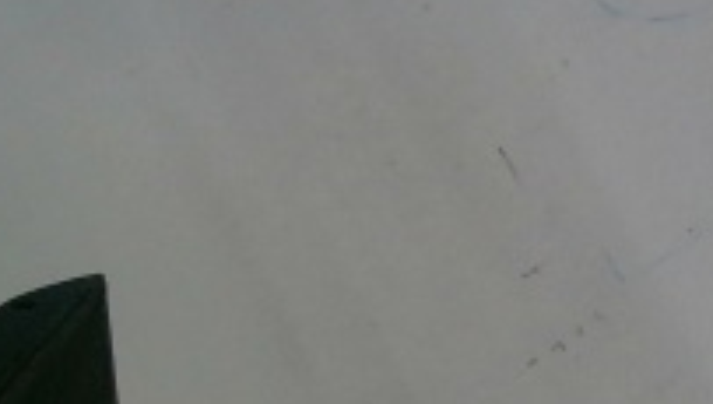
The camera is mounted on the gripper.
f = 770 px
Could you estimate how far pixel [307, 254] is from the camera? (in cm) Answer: 26.3
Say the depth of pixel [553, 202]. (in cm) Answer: 27.4
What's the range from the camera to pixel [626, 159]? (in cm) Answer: 28.0
